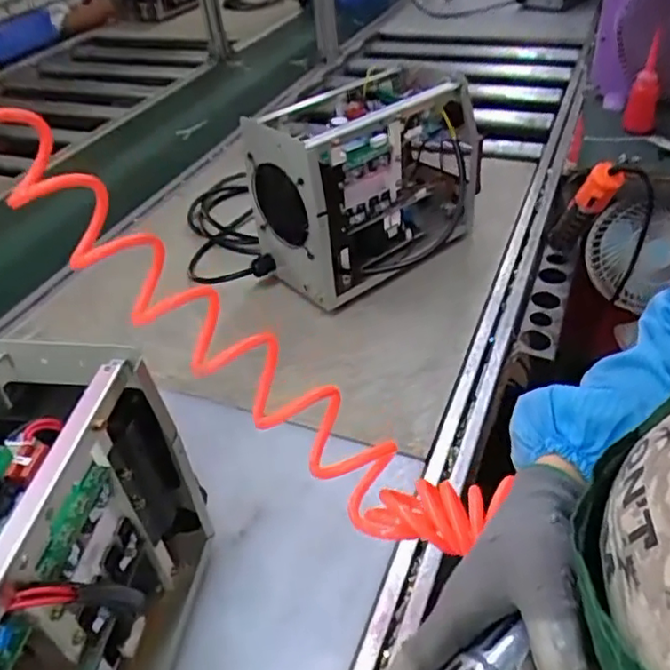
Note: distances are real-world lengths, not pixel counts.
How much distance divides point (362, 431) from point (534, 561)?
0.357m

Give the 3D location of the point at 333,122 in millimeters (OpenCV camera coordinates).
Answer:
(-2, -251, 722)

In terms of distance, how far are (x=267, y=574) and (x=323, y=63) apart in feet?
4.181

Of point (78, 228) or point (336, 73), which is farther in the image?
point (336, 73)

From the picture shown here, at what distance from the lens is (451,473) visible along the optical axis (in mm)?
629

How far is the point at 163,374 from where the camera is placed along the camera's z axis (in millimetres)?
771

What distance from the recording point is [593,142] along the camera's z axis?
3.368ft

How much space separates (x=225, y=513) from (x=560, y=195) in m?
0.743

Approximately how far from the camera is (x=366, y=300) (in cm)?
83.6

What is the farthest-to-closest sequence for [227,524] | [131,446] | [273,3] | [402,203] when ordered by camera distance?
[273,3], [402,203], [227,524], [131,446]

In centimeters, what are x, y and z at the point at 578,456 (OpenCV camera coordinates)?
(14.4, 7.2, 36.6)

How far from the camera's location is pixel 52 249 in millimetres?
1093

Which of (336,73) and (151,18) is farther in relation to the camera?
(151,18)

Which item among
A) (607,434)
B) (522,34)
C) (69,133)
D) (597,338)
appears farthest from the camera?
(522,34)

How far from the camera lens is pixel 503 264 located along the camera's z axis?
0.885 metres

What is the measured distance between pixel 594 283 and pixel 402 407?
61.4 cm

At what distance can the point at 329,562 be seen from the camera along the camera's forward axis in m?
0.573

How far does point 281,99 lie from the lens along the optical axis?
1.437m

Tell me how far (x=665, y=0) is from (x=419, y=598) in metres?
0.959

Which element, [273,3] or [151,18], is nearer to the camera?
[273,3]

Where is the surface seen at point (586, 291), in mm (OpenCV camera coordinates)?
(480, -84, 1174)

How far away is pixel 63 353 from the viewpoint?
0.460m

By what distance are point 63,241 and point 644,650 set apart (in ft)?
3.547
